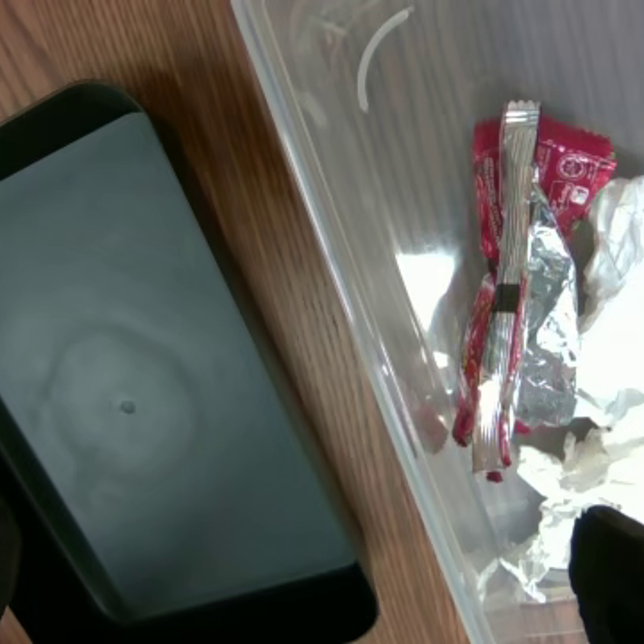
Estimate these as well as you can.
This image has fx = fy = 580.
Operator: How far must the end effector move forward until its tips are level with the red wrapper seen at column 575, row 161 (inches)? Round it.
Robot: 5 inches or so.
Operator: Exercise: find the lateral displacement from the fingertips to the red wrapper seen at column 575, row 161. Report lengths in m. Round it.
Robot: 0.10 meters right, more or less.
